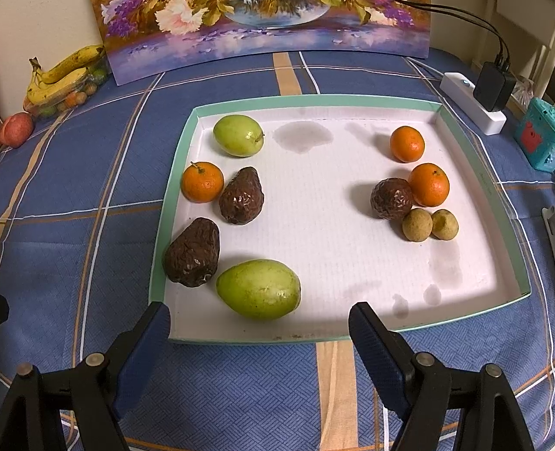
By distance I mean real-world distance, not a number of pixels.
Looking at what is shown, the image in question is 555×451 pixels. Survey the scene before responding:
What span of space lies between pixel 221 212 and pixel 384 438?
0.676 ft

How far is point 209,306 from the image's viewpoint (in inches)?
7.07

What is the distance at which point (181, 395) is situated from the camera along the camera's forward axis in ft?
0.484

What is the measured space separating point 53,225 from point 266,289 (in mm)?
266

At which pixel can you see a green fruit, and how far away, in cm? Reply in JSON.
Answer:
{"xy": [258, 289], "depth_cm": 15.1}

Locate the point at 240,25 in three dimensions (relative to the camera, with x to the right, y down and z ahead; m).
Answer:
(-0.052, -0.324, 0.338)

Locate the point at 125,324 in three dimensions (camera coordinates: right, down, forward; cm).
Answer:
(-11.9, 7.8, 17.4)

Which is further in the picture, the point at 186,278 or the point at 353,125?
the point at 353,125

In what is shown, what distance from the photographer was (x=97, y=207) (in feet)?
0.772

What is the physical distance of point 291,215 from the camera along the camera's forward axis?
214mm

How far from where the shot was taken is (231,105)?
10.15 inches

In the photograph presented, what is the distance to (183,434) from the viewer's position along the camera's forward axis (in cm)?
13.1

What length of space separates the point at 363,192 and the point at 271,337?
0.461 feet

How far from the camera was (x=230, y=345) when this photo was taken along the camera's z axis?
0.521 ft

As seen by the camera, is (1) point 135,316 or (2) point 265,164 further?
(2) point 265,164

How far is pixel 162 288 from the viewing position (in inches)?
6.65

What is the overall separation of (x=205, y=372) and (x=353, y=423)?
0.350 feet

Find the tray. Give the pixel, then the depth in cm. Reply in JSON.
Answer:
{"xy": [311, 211], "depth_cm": 21.5}

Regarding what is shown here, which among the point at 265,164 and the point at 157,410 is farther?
the point at 265,164
